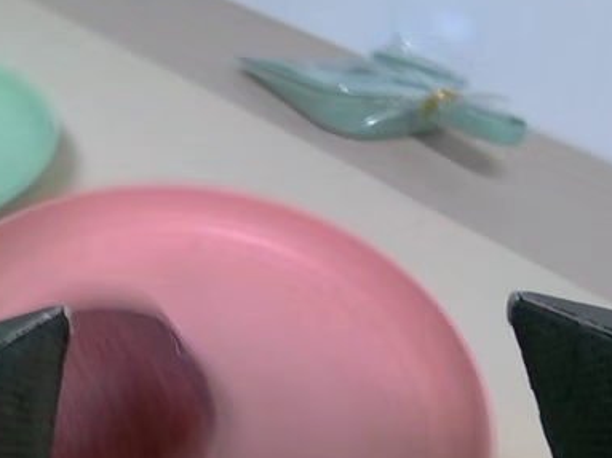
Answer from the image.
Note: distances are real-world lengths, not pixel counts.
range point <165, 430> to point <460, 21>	44.0 cm
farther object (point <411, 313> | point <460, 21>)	point <460, 21>
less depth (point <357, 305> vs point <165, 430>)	point <165, 430>
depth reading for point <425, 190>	40.0 cm
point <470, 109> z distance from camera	46.5 cm
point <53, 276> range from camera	23.3 cm
